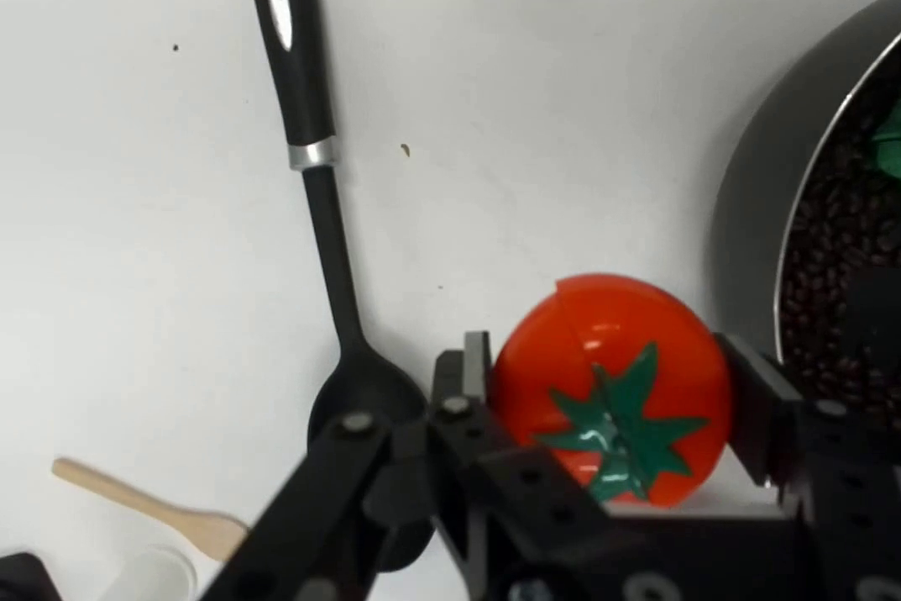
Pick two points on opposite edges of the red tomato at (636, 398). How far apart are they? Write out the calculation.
True size ≈ 5.5 cm
Opposite edges: (523, 319), (719, 456)
Size in pixels = √((719 - 523)² + (456 - 319)²) = 239 px
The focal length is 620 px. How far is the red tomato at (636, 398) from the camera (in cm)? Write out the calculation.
Depth = focal length · true size / size in pixels = 620 · 5.5 / 239 = 14.3 cm
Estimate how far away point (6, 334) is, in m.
0.359
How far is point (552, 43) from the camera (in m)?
0.303
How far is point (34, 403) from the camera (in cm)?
37.0
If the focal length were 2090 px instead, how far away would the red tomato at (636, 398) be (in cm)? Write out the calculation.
Depth = focal length · true size / size in pixels = 2090 · 5.5 / 239 = 48.1 cm
